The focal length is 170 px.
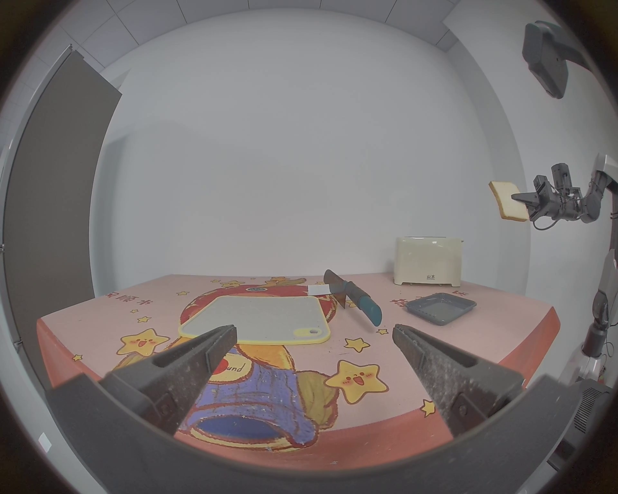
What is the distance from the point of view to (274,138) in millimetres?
640

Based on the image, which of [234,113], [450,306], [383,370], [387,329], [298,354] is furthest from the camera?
[234,113]

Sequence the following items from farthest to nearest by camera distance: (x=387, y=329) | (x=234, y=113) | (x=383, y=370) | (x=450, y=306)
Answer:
(x=234, y=113) → (x=450, y=306) → (x=387, y=329) → (x=383, y=370)

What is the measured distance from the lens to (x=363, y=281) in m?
0.58

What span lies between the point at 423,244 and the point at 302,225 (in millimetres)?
441

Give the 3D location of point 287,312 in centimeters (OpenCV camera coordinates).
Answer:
(-4.5, 13.4, 32.3)

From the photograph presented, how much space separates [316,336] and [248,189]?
603mm

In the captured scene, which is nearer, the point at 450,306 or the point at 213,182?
the point at 450,306

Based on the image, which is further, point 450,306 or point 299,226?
point 299,226

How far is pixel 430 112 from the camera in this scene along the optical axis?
715 mm

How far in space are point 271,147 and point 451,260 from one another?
796 mm

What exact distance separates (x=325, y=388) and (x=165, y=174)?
37.56 inches

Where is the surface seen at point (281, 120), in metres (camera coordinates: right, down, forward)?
(-0.129, -0.568, 0.639)

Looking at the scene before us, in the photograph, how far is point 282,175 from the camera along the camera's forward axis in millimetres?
650

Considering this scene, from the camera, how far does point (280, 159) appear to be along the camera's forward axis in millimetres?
647

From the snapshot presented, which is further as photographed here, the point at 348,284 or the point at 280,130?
the point at 280,130

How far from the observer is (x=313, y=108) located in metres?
0.65

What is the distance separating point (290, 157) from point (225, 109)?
43.2 centimetres

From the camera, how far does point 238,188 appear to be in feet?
2.08

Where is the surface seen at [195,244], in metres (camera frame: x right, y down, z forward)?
(-0.480, -0.007, 0.622)

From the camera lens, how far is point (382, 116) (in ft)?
2.25

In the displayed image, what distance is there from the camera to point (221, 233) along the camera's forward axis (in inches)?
24.92

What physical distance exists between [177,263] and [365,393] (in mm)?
801
